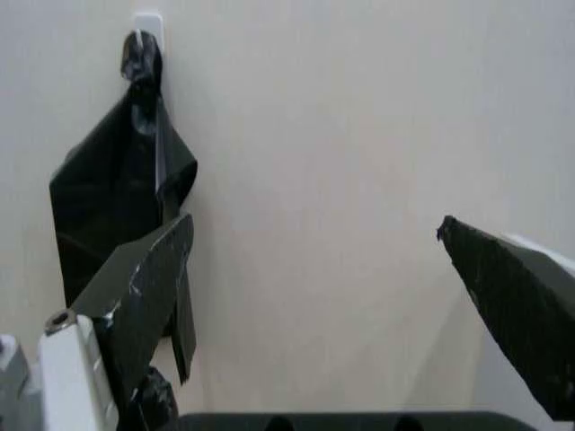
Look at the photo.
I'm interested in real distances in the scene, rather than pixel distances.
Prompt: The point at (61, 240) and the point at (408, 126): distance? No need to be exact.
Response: That's roughly 600 millimetres.

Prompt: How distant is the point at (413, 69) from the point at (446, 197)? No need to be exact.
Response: Approximately 175 millimetres.

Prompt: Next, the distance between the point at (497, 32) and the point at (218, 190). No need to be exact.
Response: Looks like 503 millimetres.

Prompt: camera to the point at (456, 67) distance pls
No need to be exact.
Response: 477 millimetres or so.

